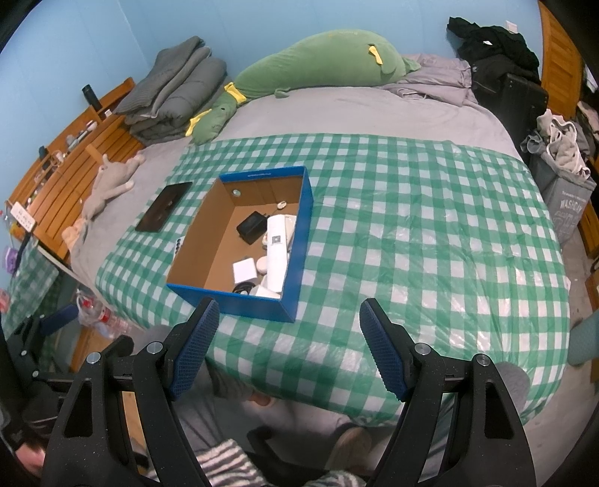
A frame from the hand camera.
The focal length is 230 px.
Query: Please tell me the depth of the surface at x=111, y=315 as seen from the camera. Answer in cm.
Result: 89.5 cm
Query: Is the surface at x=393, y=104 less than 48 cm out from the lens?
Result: no
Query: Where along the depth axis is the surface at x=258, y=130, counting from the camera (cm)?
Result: 85.9 cm
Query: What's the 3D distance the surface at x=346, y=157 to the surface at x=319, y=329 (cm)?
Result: 48.1 cm
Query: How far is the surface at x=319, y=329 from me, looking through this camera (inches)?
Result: 15.2 in
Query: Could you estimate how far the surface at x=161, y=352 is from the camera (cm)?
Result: 7.6 cm
